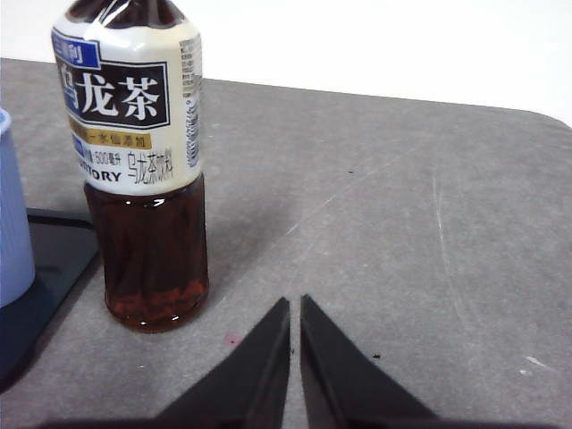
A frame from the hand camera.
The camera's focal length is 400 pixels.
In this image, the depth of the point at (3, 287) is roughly 9.4 inches.
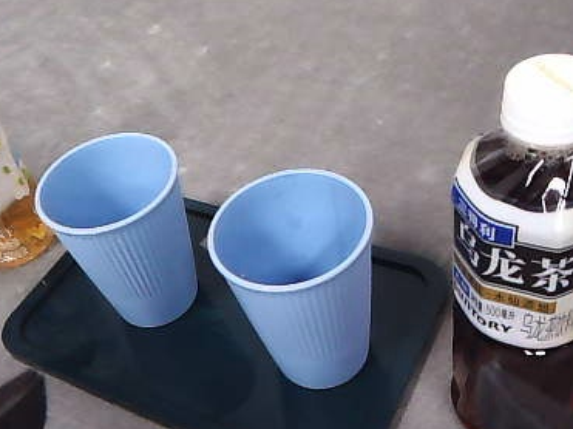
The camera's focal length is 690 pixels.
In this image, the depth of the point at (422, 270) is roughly 17.4 inches.
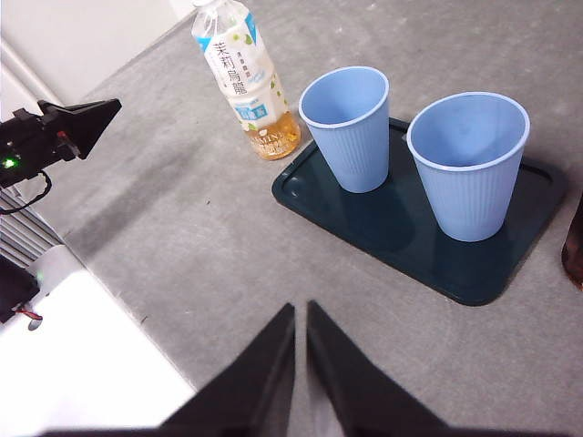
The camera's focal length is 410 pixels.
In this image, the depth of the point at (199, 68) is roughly 28.2 inches.
